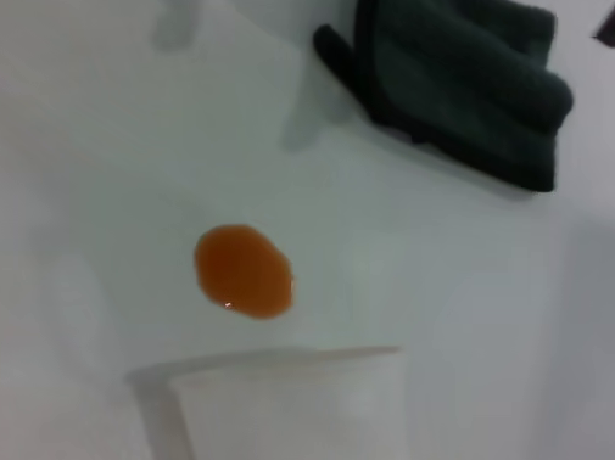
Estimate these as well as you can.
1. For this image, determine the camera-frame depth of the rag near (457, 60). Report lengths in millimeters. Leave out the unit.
326
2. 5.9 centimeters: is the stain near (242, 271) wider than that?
No.
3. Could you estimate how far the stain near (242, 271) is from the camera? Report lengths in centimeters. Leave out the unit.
28.1
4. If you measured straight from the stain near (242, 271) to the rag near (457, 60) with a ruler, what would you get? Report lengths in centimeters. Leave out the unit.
13.9
